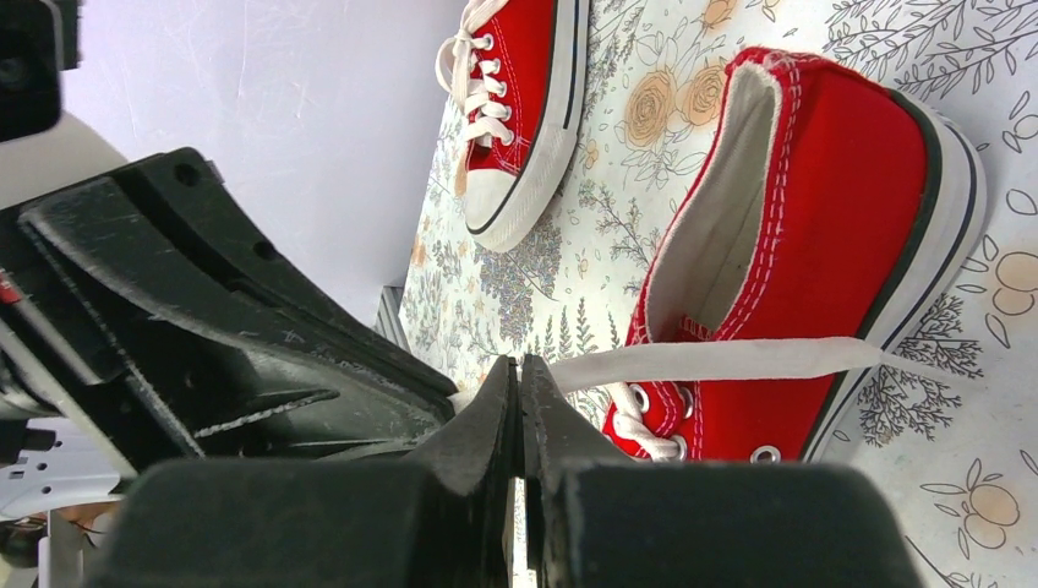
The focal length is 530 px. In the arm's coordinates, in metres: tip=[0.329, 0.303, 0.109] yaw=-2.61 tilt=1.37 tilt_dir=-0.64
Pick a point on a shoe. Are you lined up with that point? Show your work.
Shoe: pixel (823, 233)
Spot straight below the gripper: (643, 372)
Offset right in the picture ≈ 0.059 m
Offset up in the picture ≈ 0.028 m
Picture right, in the arm's axes = (cos(yaw), sin(yaw)) = (cos(-2.61), sin(-2.61)) = (-0.862, -0.507)
Picture up, in the arm's axes = (-sin(yaw), cos(yaw)) = (0.507, -0.862)
Move = offset right · picture right + offset up · picture up = 0.059 · (-0.862, -0.507) + 0.028 · (0.507, -0.862) = (-0.037, -0.054) m
New position = tip + move = (0.329, 0.303) + (-0.037, -0.054) = (0.292, 0.249) m
Distance to move = √((-0.037)² + (-0.054)²) = 0.065 m
Lined up (within 0.02 m)? 0.065 ≥ 0.02, so no
